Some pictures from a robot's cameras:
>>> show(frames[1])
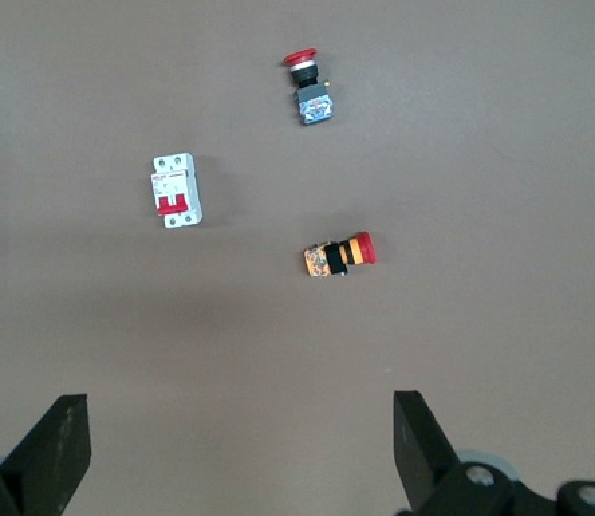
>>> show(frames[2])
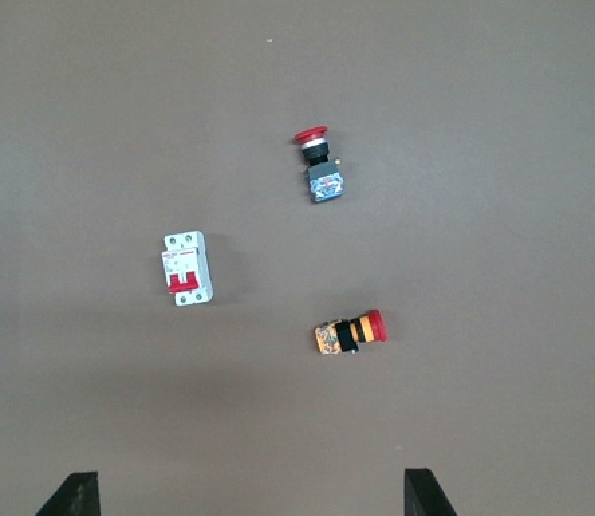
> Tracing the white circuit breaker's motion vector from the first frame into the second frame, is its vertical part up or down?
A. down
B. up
A
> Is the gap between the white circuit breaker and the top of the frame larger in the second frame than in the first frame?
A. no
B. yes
B
